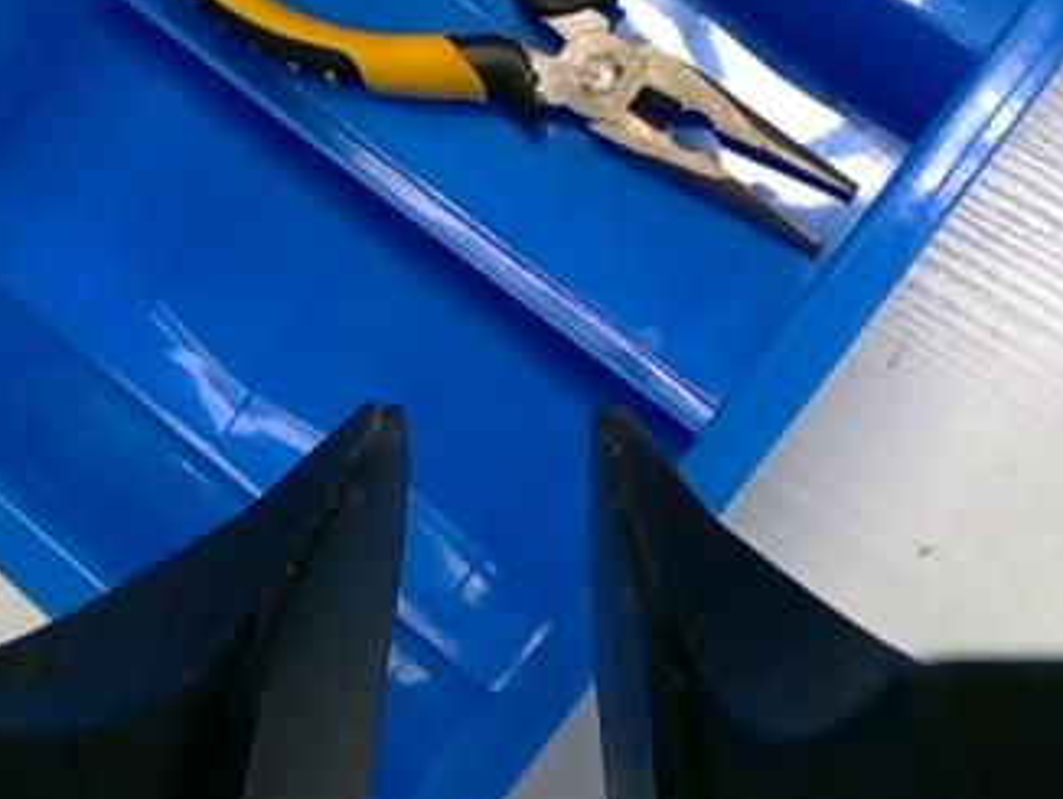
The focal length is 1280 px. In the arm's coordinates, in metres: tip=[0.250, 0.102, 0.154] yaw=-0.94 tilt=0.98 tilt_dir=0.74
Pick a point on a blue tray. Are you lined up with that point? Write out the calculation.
Blue tray: pixel (79, 259)
Going straight down, the gripper lands at: (620, 417)
Offset right in the picture ≈ -0.131 m
Offset up in the picture ≈ 0.036 m
Picture right, in the arm's axes = (cos(yaw), sin(yaw)) = (cos(-0.94), sin(-0.94)) = (0.590, -0.808)
Picture up, in the arm's axes = (-sin(yaw), cos(yaw)) = (0.808, 0.590)
Move = offset right · picture right + offset up · picture up = -0.131 · (0.590, -0.808) + 0.036 · (0.808, 0.590) = (-0.048, 0.127) m
Target = tip + move = (0.250, 0.102) + (-0.048, 0.127) = (0.202, 0.229) m
Distance to move = √((-0.048)² + 0.127²) = 0.136 m
Lined up (within 0.02 m)? 0.136 ≥ 0.02, so no
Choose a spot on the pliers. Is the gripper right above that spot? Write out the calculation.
Pliers: pixel (601, 76)
Going straight down, the gripper lands at: (620, 417)
Offset right in the picture ≈ -0.002 m
Offset up in the picture ≈ 0.073 m
Picture right, in the arm's axes = (cos(yaw), sin(yaw)) = (cos(-0.94), sin(-0.94)) = (0.590, -0.808)
Picture up, in the arm's axes = (-sin(yaw), cos(yaw)) = (0.808, 0.590)
Move = offset right · picture right + offset up · picture up = -0.002 · (0.590, -0.808) + 0.073 · (0.808, 0.590) = (0.058, 0.045) m
Target = tip + move = (0.250, 0.102) + (0.058, 0.045) = (0.308, 0.147) m
Distance to move = √(0.058² + 0.045²) = 0.073 m
Lined up (within 0.02 m)? 0.073 ≥ 0.02, so no
